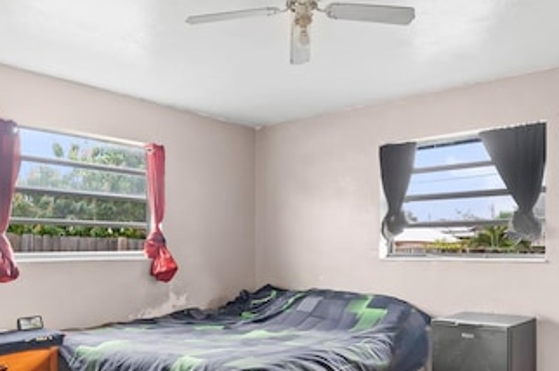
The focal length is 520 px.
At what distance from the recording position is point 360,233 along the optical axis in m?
4.27

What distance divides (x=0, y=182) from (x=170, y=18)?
5.30 feet

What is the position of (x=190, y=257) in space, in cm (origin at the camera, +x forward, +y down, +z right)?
(453, 64, -76)

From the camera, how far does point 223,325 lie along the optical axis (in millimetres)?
3987

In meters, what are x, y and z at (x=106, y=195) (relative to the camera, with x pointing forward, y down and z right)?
(4.14, 0.10, -1.32)

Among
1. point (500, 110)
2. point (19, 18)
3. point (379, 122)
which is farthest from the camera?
point (379, 122)

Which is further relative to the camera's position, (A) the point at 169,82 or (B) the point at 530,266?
(A) the point at 169,82

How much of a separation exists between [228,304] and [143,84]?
2.03 m

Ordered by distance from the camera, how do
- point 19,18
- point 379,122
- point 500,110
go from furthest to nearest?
1. point 379,122
2. point 500,110
3. point 19,18

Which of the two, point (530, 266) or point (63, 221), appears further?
point (63, 221)

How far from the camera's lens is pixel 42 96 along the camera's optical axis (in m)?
3.79

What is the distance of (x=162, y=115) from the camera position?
14.7 feet

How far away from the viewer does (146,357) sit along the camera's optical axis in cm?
273

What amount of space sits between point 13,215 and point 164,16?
1.82 meters

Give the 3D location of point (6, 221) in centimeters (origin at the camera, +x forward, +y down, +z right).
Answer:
(347, 25, -174)

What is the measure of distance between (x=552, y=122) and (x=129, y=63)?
276cm

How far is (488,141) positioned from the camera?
3.67 m

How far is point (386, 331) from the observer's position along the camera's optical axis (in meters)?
3.47

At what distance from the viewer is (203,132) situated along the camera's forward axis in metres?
4.78

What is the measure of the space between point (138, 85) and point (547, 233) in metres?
3.05

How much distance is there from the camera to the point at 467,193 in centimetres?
383

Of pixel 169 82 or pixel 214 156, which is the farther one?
pixel 214 156

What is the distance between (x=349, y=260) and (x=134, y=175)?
6.21 ft
